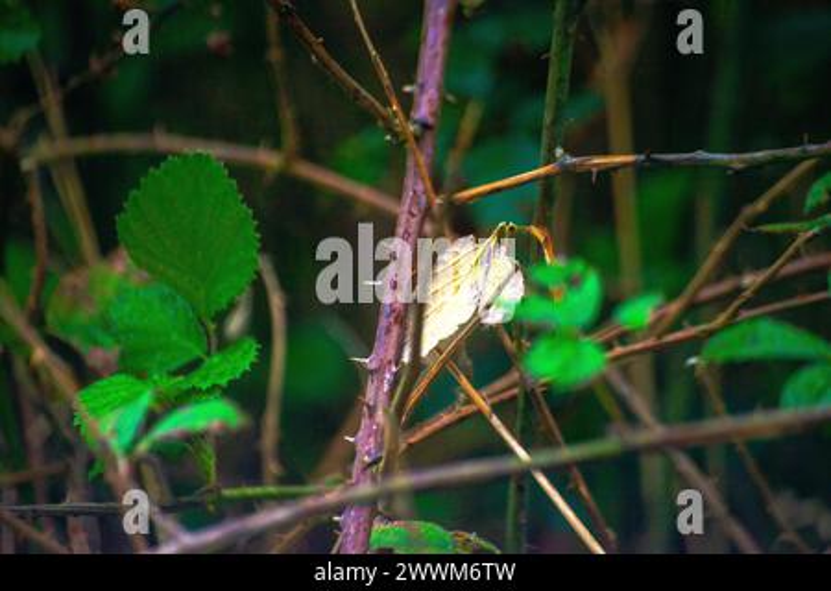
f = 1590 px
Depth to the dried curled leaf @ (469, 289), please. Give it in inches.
22.2
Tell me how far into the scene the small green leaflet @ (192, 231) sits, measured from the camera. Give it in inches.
23.4
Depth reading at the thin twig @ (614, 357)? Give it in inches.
25.0
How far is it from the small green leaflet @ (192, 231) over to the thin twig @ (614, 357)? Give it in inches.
6.9
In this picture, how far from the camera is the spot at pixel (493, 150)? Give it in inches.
32.8
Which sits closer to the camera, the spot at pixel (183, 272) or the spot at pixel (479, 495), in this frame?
spot at pixel (183, 272)
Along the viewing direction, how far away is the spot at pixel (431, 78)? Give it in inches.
22.7
